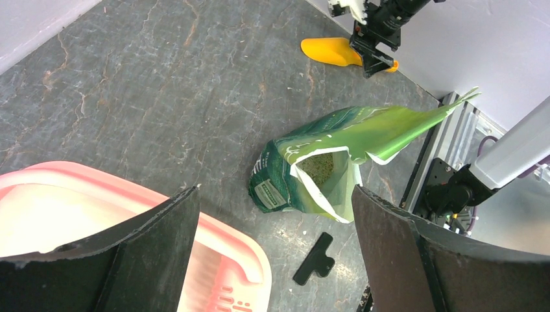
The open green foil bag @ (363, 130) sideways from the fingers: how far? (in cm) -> 10.4cm right
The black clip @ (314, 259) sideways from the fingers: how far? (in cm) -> 6.4cm right
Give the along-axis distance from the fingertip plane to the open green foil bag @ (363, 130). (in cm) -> 15.8cm
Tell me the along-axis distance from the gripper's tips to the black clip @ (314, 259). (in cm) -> 9.4cm
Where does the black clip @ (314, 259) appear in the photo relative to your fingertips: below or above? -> below
